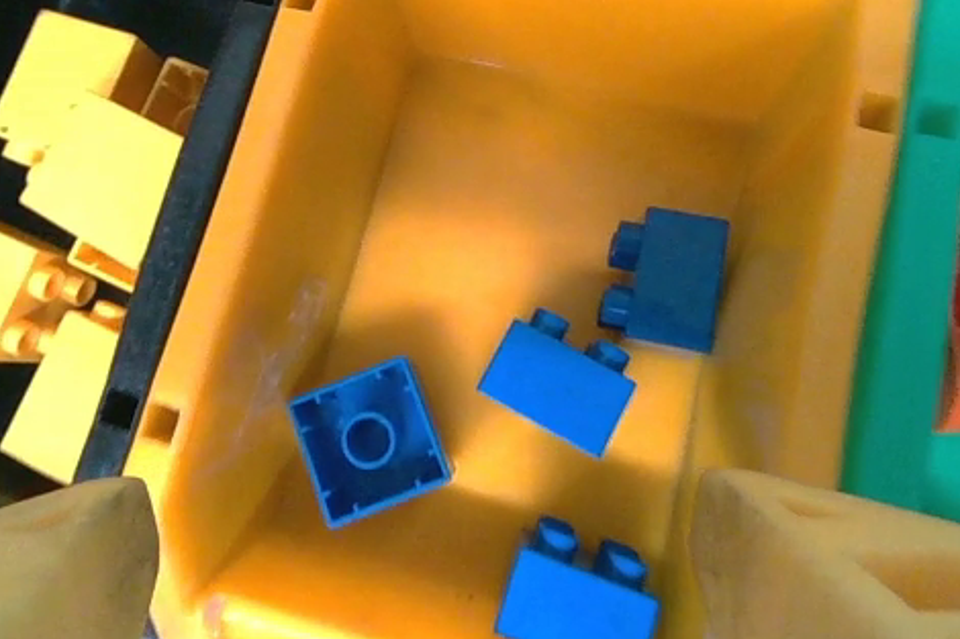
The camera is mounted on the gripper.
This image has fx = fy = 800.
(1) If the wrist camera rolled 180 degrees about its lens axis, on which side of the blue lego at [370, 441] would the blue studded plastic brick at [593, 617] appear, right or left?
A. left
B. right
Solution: A.
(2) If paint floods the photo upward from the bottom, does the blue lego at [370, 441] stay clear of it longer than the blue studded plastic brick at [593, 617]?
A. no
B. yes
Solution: B.
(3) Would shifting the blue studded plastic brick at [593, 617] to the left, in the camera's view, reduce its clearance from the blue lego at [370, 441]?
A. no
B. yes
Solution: B.
